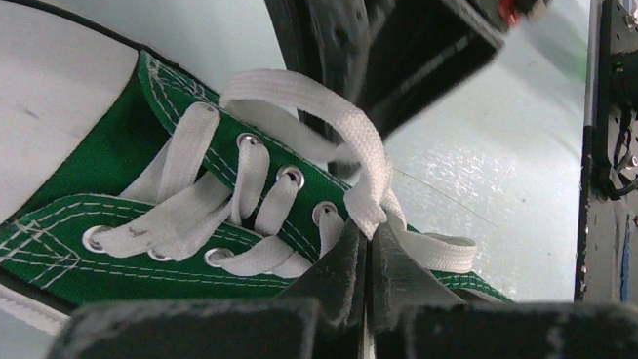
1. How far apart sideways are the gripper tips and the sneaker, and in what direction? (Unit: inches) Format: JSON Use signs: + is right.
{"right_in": -3}
